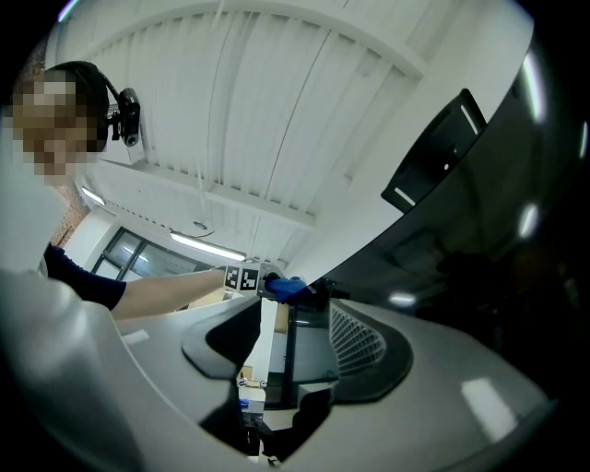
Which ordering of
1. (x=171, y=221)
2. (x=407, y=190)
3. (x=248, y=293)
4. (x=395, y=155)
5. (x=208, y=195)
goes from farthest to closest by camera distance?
(x=171, y=221), (x=208, y=195), (x=395, y=155), (x=248, y=293), (x=407, y=190)

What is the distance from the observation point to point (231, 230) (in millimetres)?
2107

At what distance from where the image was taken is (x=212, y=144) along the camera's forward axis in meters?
1.121

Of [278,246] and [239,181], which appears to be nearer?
[239,181]

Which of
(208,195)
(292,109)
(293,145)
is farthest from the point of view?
(208,195)

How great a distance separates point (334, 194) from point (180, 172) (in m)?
1.844

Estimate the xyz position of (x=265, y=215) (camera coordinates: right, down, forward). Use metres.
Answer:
(-0.342, -0.193, 1.522)

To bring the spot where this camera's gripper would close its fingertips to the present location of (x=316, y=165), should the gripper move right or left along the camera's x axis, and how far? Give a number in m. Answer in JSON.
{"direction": "right", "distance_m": 0.194}

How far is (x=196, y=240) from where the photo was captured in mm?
1671

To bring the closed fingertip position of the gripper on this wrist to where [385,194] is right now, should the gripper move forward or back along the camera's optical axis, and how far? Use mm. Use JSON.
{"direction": "forward", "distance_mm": 123}

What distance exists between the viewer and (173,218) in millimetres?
1992

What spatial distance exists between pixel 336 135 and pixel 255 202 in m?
1.042

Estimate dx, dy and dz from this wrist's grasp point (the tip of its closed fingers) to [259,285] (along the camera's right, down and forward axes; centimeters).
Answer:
(-9.6, 9.3, 26.1)

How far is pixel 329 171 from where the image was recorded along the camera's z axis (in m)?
1.278

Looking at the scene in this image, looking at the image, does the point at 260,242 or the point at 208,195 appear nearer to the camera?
the point at 208,195

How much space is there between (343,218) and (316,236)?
522 mm

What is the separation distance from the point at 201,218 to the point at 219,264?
1.097 meters

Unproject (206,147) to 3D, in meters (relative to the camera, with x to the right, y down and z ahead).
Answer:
(-0.919, -0.858, 1.146)

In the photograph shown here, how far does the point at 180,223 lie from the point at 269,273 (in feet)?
8.664

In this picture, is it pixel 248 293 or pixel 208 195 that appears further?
pixel 208 195

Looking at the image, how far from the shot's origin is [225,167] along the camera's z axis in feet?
4.317

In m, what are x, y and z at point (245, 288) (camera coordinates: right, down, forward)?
(-0.119, 0.129, 0.302)

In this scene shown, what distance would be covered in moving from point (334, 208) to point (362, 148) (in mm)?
633

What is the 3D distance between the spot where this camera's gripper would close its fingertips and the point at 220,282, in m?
0.318

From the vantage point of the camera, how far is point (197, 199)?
5.405 ft

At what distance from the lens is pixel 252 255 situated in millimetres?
2633

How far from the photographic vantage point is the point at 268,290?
395mm
